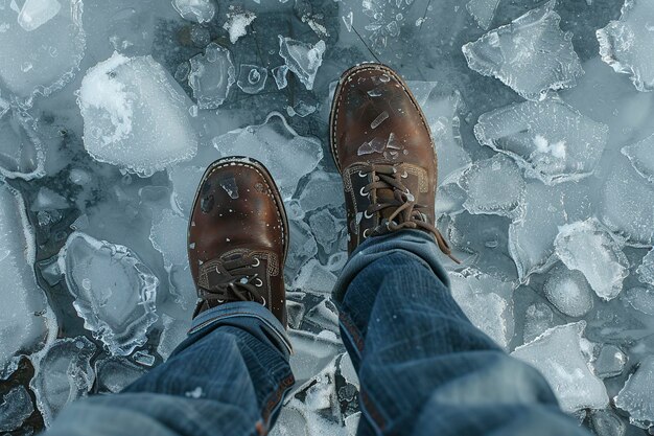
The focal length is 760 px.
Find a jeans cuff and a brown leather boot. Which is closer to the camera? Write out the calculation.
Jeans cuff: at (241, 314), depth ≈ 74.1 cm
Brown leather boot: at (382, 156), depth ≈ 82.8 cm
Compare the depths: 74.1 < 82.8
Answer: jeans cuff
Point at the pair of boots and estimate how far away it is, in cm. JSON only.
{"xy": [368, 181], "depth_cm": 81.1}
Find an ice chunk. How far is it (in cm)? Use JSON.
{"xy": [544, 139], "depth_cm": 83.3}
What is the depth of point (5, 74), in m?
0.816
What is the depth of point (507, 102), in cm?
83.9
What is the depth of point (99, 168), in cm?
83.4
